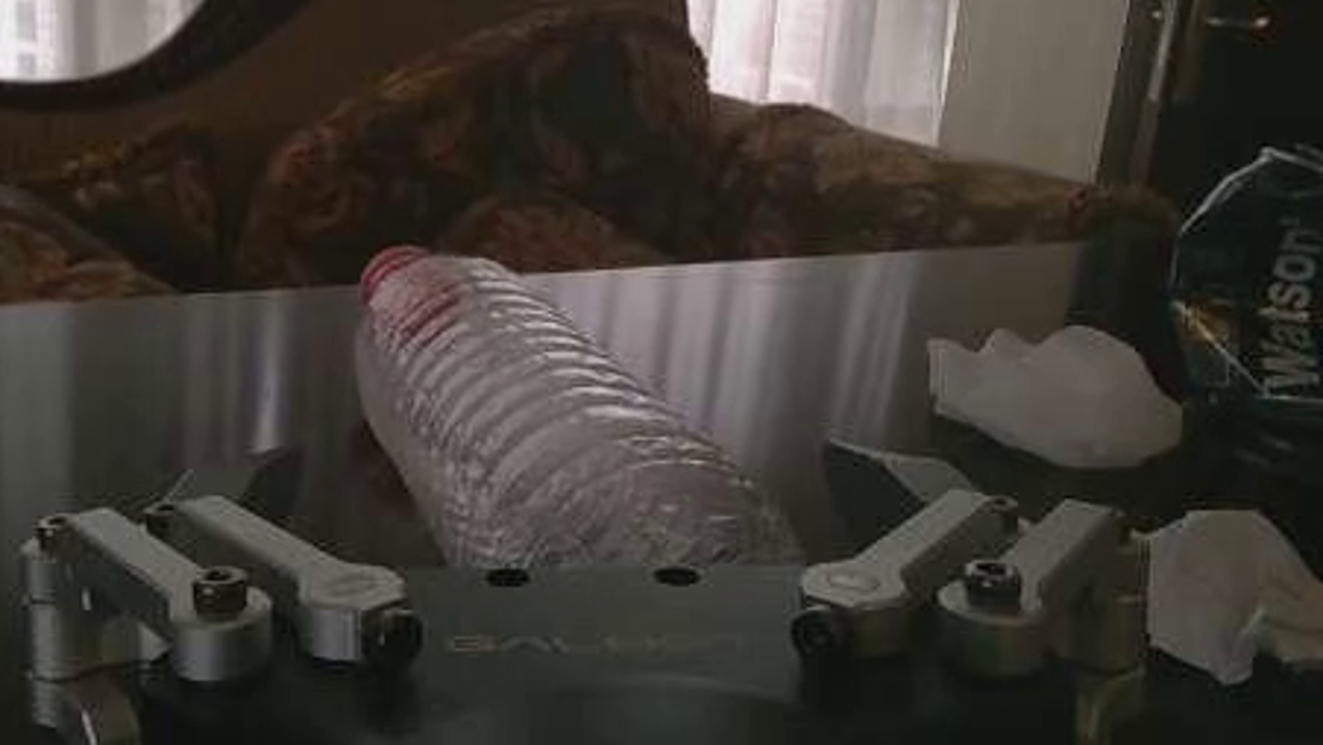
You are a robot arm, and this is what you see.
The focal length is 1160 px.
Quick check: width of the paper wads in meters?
0.044 meters.

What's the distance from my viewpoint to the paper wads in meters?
0.377 meters.

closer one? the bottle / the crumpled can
The bottle.

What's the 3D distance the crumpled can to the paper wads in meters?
0.130 meters.

